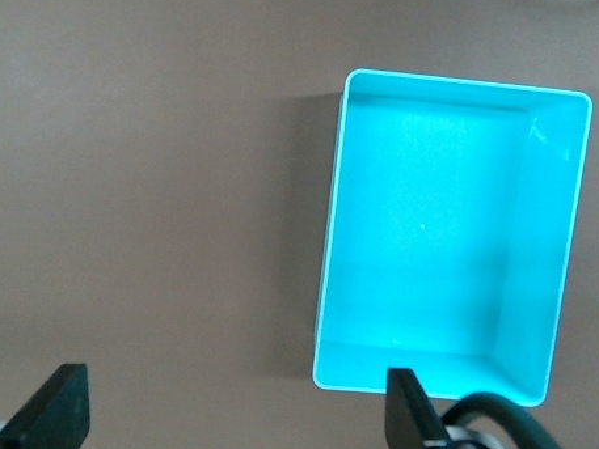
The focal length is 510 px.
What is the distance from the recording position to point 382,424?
2.107ft

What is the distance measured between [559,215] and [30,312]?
60.7 centimetres

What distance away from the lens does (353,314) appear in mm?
617

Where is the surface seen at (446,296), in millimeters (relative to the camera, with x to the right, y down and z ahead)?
(174, 85, 619)

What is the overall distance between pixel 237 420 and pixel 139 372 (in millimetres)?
134

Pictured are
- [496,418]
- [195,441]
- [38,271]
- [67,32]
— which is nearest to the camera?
[496,418]

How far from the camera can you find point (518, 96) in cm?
50.6

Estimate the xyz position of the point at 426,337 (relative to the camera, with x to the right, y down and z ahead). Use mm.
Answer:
(152, 135, 626)

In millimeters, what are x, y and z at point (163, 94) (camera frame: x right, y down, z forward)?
(-156, -149, 566)

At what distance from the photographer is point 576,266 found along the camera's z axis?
623 mm

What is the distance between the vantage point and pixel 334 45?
0.567 meters

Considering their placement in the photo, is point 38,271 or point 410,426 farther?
point 38,271

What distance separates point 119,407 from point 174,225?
0.779 feet

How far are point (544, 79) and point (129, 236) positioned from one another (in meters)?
0.515

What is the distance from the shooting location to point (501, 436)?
57.6 cm

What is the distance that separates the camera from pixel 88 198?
1.904 feet

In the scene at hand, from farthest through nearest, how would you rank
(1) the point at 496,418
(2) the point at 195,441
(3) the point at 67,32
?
1. (2) the point at 195,441
2. (3) the point at 67,32
3. (1) the point at 496,418

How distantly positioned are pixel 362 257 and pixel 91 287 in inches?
12.77

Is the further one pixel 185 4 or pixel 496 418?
pixel 185 4

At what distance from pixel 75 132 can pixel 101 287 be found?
0.606 feet

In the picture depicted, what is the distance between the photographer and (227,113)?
0.573 m

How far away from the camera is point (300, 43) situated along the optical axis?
1.852ft

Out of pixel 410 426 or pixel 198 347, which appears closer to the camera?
pixel 410 426
